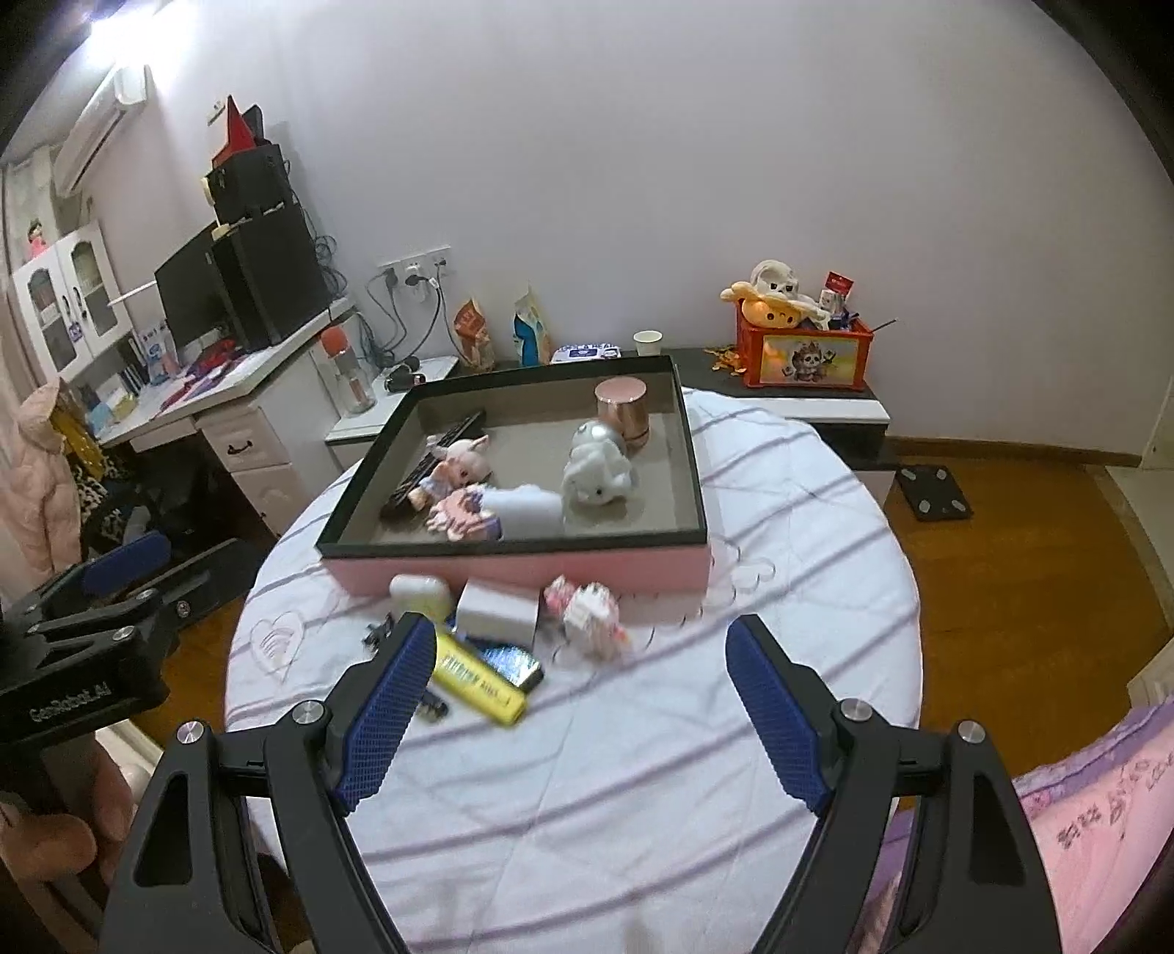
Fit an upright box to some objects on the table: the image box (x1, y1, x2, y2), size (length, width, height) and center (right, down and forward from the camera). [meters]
- pink and white toy: [544, 576, 629, 660], [0.051, 0.031, 0.036], [0.000, 0.084, 0.263] m
- small white box: [456, 580, 539, 646], [0.047, 0.036, 0.036], [-0.054, 0.085, 0.274] m

